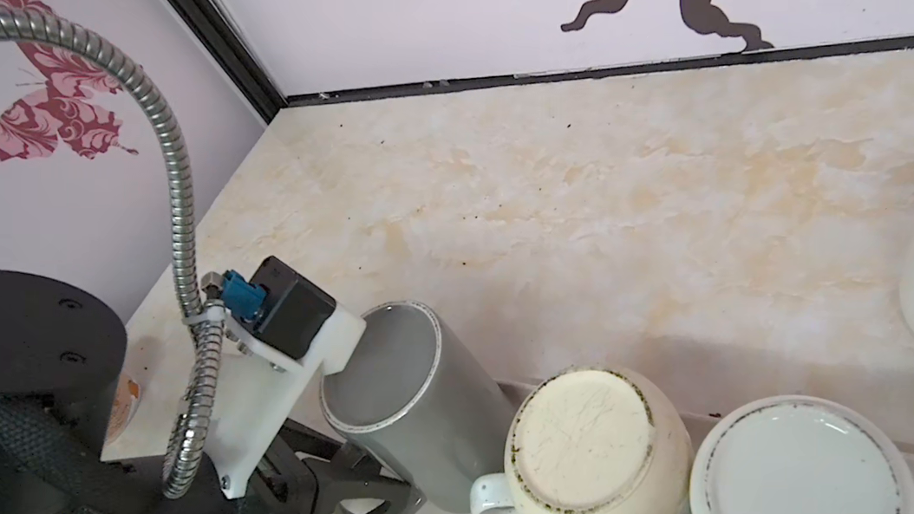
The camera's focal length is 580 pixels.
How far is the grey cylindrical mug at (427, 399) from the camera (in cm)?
28.8
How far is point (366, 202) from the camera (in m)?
0.594
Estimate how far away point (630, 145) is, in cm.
49.1
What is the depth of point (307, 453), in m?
0.315
